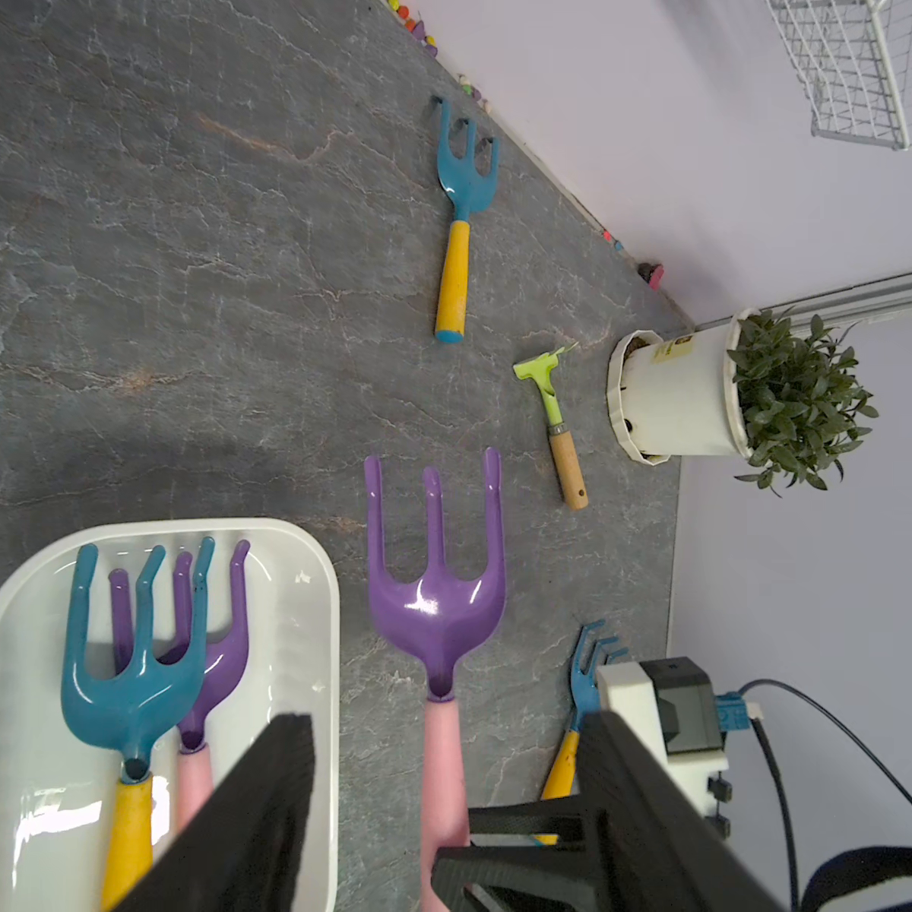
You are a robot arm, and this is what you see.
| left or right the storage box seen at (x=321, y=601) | left |
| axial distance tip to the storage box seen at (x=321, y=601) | 17.5 cm |
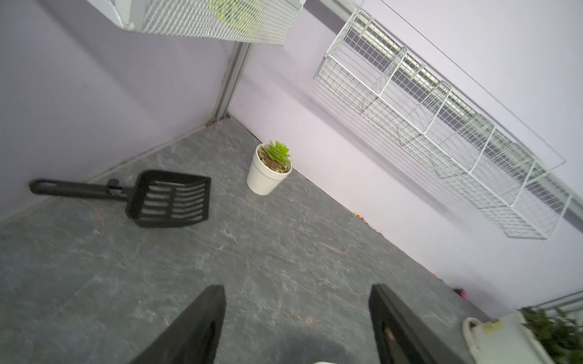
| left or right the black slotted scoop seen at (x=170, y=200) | left |
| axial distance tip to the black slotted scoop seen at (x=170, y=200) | 24.5 cm |
